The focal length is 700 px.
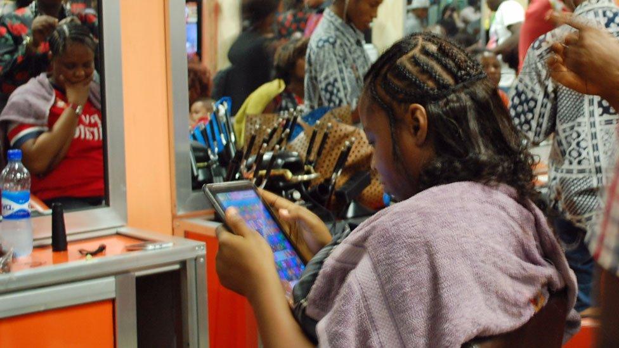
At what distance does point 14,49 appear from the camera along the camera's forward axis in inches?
80.4

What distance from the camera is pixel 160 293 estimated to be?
6.90ft

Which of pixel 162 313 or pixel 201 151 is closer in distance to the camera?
pixel 162 313

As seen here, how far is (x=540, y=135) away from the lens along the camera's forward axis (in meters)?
2.39

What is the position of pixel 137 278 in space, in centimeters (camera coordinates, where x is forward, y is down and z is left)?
(217, 32, 53)

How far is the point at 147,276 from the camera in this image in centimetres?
214

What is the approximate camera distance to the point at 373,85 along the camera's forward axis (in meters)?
1.18

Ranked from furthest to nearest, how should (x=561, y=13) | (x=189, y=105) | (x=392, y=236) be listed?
1. (x=189, y=105)
2. (x=561, y=13)
3. (x=392, y=236)

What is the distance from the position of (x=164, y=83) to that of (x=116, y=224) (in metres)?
0.52

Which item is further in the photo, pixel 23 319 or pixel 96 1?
pixel 96 1

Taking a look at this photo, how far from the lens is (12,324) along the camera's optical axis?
1665 mm

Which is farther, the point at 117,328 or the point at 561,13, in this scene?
the point at 117,328

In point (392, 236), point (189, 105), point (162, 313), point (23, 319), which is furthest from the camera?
point (189, 105)

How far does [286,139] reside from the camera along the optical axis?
105 inches

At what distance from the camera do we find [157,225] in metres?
2.47

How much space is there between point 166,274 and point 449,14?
2.07m

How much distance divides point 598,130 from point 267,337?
1.60 metres

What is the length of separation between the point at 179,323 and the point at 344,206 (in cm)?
83

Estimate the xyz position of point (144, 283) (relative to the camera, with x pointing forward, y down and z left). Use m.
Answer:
(2.16, 0.33, 0.51)

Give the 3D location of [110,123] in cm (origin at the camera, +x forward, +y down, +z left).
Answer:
(226, -16, 64)

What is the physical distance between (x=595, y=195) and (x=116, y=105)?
1.57 m

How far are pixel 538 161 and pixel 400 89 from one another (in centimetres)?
31

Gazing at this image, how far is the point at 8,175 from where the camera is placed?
6.63 feet
